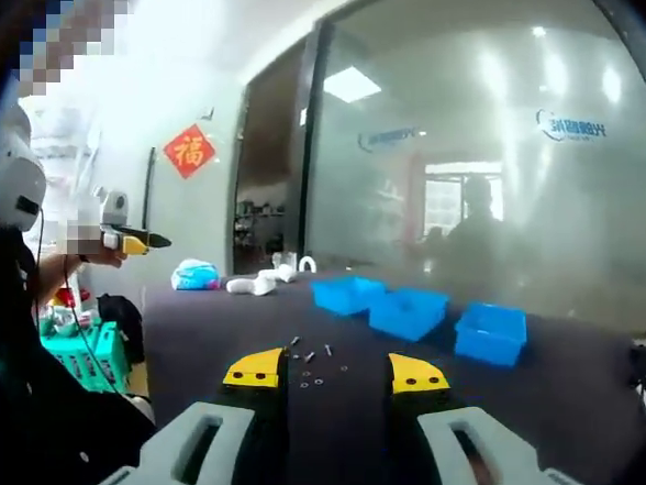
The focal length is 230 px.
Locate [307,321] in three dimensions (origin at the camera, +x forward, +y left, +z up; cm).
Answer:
(44.5, 3.3, -15.7)

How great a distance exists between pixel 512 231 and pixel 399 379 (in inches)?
24.05

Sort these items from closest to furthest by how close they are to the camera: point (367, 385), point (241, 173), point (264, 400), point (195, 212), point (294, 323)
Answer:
point (264, 400) → point (367, 385) → point (294, 323) → point (195, 212) → point (241, 173)

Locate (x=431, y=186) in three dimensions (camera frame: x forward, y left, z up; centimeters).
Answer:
(64.0, -32.7, 17.2)

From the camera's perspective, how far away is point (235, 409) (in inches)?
2.21

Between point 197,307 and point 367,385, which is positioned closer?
point 367,385

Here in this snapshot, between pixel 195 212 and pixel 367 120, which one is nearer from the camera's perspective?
pixel 367 120

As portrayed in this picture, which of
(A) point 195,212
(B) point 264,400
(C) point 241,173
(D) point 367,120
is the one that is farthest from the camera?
(C) point 241,173

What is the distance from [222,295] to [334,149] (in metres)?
0.72

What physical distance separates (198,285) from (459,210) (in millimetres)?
762

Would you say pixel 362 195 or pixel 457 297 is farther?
pixel 362 195

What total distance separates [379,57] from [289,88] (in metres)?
0.76

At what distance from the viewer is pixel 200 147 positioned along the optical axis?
1.53m

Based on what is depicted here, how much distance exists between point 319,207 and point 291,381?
0.83 meters

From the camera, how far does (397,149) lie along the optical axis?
71.7cm

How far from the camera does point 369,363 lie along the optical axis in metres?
0.30

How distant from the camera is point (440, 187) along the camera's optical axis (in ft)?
2.03

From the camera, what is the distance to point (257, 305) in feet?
1.71

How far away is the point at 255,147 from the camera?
5.239 feet

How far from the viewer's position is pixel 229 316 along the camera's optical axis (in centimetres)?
43.6

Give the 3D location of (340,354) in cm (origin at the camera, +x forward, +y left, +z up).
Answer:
(32.2, -2.3, -16.9)

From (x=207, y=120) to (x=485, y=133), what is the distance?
186.1 cm

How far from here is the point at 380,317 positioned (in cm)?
40.8
